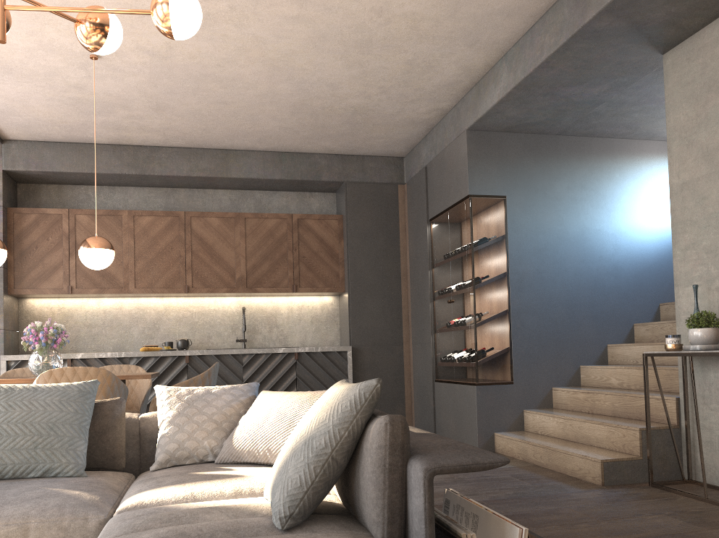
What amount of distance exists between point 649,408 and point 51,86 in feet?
16.4

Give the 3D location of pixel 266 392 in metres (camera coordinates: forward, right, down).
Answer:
(3.07, -0.45, 0.60)

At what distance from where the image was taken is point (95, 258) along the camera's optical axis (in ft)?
14.6

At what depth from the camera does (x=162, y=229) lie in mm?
6722

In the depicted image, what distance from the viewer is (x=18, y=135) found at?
6.27 m

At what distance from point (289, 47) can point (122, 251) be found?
3.04 metres

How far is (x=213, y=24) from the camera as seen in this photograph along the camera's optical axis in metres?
4.37

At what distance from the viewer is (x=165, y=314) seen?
694 centimetres

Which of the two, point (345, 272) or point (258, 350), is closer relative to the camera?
point (258, 350)

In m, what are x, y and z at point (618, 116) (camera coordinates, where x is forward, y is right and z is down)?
(5.41, 2.13, -1.25)

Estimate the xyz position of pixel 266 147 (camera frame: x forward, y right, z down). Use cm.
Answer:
(685, -97, -126)

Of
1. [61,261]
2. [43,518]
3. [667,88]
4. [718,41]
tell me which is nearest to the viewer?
[43,518]

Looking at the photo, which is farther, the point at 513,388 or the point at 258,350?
the point at 258,350

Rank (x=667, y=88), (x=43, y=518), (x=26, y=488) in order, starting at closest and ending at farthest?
(x=43, y=518), (x=26, y=488), (x=667, y=88)

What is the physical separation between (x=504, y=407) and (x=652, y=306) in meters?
1.72

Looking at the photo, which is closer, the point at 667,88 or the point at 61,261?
the point at 667,88

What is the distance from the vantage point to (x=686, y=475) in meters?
3.95

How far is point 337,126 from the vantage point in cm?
631

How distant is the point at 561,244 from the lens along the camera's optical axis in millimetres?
5685

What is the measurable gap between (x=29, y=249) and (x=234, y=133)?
2.35 metres

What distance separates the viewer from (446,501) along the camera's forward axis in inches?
86.8

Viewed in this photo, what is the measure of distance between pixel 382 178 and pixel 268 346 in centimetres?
226

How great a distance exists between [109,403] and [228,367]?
3.55 meters
